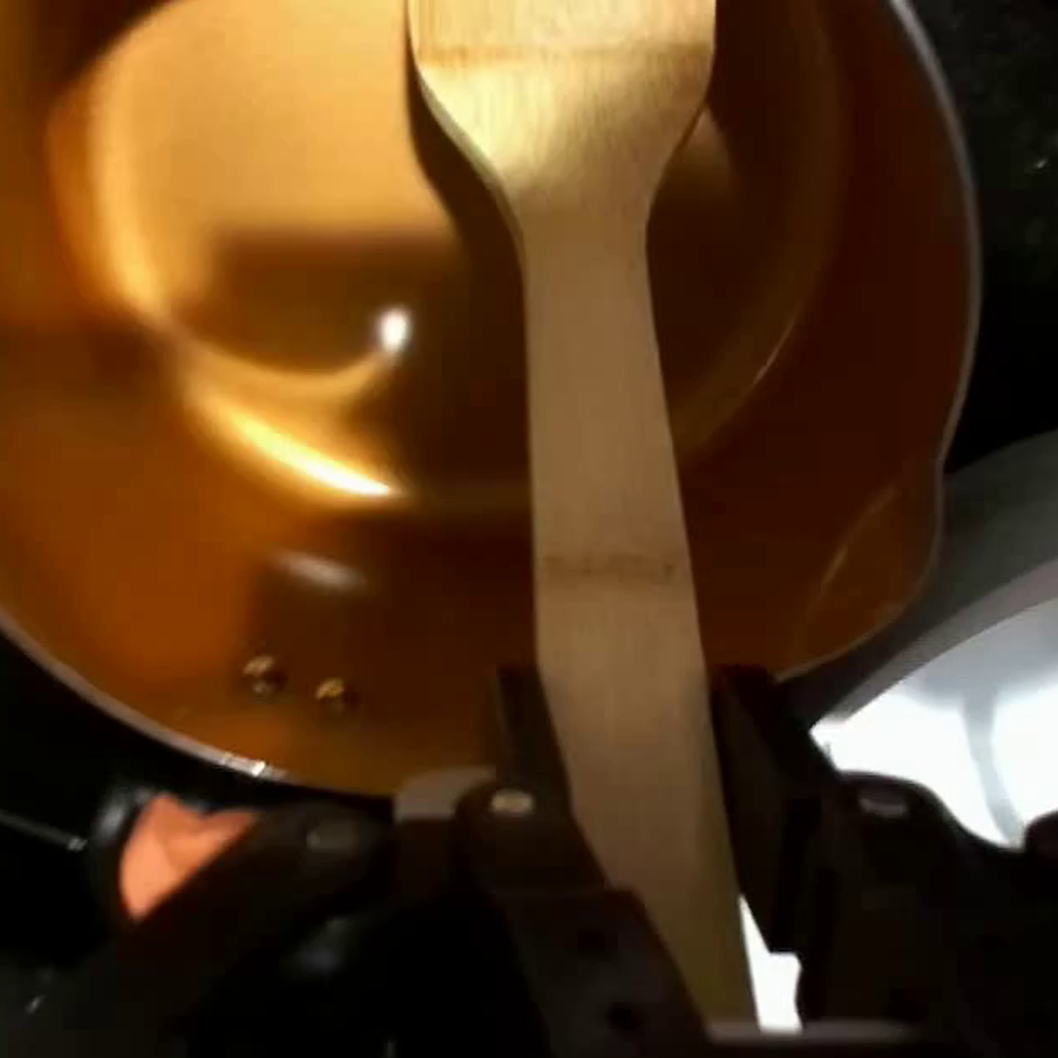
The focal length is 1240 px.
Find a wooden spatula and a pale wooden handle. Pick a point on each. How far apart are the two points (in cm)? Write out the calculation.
Wooden spatula: pixel (564, 82), depth ≈ 20.8 cm
Pale wooden handle: pixel (610, 535), depth ≈ 17.6 cm
Offset across the image ≈ 7.8 cm
Depth offset = 20.8 - 17.6 = 3.2 cm
Straight-line distance = √(offset across the image² + depth offset²) = √(7.8² + 3.2²) = 8.4 cm
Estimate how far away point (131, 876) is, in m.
0.325
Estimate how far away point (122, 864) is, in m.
0.330
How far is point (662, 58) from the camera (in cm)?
20.7
